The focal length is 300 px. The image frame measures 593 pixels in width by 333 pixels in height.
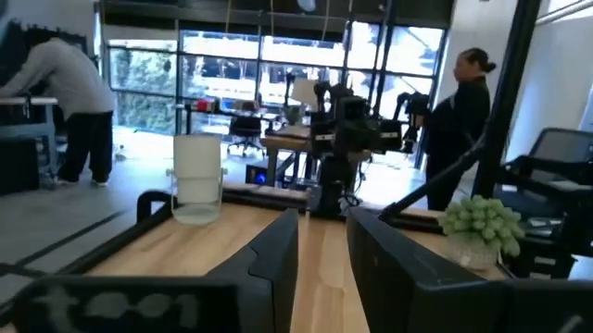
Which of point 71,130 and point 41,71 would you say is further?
point 71,130

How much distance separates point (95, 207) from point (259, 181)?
146.7cm

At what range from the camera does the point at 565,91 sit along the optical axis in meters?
2.87

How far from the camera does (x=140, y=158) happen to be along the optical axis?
13.474ft

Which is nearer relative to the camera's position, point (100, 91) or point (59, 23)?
point (100, 91)

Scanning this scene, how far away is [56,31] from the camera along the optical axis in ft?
12.15

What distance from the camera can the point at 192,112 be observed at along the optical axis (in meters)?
4.45

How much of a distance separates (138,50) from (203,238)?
15.965 ft

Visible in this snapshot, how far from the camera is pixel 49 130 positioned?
3.07 meters

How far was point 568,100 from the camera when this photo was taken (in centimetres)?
284.2

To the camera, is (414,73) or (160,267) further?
(414,73)

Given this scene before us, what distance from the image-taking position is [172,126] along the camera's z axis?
4.66m

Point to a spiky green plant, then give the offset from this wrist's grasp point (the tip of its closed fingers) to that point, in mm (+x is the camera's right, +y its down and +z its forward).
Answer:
(482, 222), offset (339, 81, 456)

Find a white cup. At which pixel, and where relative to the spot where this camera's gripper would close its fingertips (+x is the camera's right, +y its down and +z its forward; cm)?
[196, 180], offset (-23.2, 0.5, 54.4)

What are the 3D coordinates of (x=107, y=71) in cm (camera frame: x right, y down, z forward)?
(-294.8, -151.8, 460.0)

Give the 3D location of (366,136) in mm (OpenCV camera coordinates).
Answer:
(130, -63, 573)

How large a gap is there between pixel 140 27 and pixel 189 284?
541.4 cm

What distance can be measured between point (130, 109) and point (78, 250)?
3.30 m

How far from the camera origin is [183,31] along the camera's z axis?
4.36 meters
